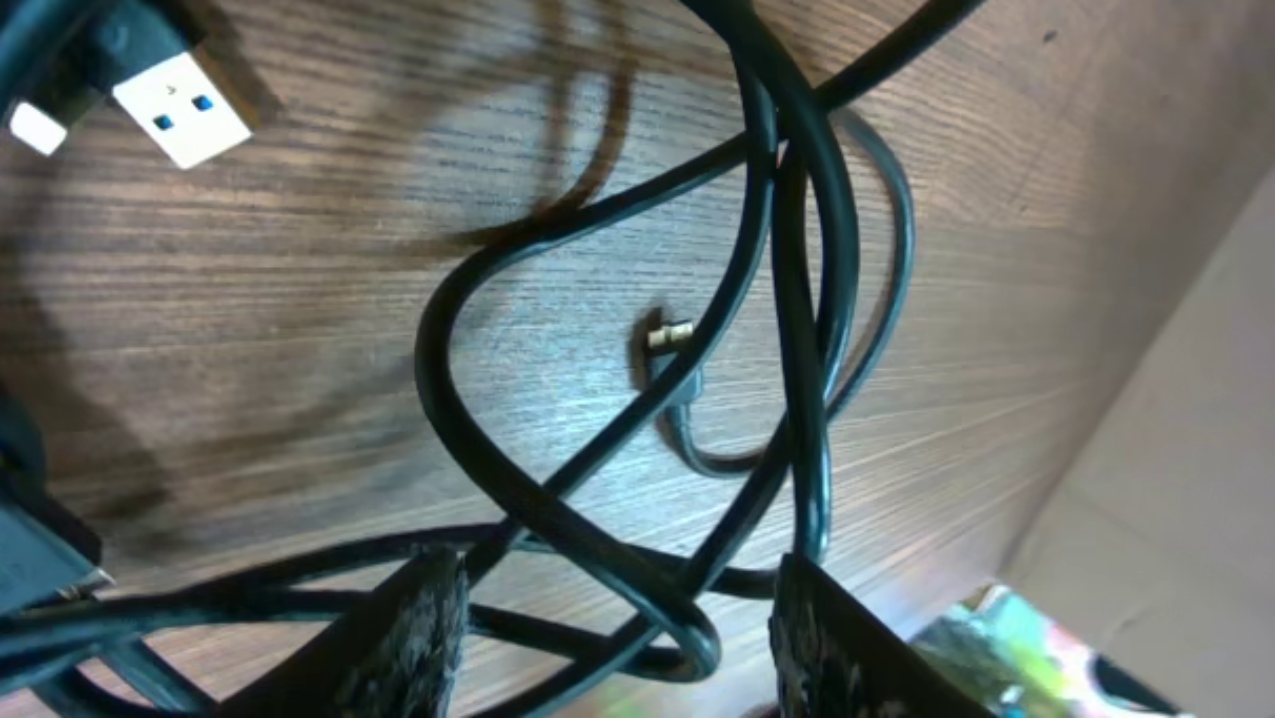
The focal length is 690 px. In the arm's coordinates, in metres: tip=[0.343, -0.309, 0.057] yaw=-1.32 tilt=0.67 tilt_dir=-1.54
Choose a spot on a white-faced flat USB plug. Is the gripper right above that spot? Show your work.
White-faced flat USB plug: at (186, 108)
Where the gripper would land: (582, 540)
Error right in the picture: about -0.027 m
Error up in the picture: about 0.055 m
Picture right, in the arm's axes = (cos(yaw), sin(yaw)) = (cos(-1.32), sin(-1.32)) = (0.248, -0.969)
Picture up, in the arm's axes = (-sin(yaw), cos(yaw)) = (0.969, 0.248)
Move = error right * picture right + error up * picture up = -0.027 * (0.248, -0.969) + 0.055 * (0.969, 0.248) = (0.047, 0.040) m
Target = tip + move = (0.343, -0.309) + (0.047, 0.040) = (0.390, -0.269) m
Distance to move = sqrt(0.047^2 + 0.040^2) = 0.062 m
Lined up (within 0.02 m)? 0.062 >= 0.02, so no
